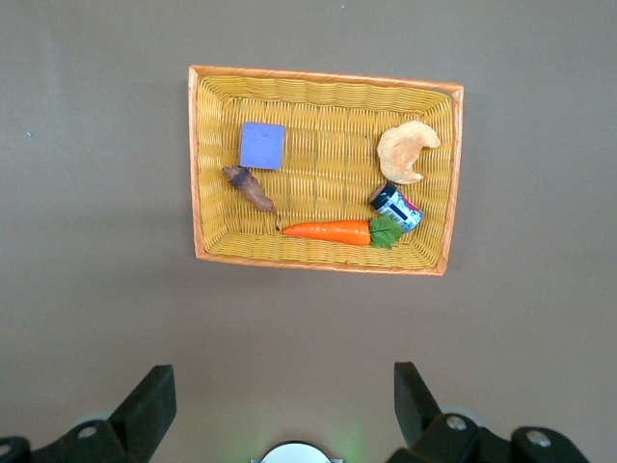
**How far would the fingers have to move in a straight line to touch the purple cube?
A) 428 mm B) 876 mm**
A

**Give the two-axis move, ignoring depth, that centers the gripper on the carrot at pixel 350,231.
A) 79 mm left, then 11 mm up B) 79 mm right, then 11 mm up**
B

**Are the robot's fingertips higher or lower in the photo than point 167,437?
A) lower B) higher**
B

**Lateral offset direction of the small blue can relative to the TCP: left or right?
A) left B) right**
B

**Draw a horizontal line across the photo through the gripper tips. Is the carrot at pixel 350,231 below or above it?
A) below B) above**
B

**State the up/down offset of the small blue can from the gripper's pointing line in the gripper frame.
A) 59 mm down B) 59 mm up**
B

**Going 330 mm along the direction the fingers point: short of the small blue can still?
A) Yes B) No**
A

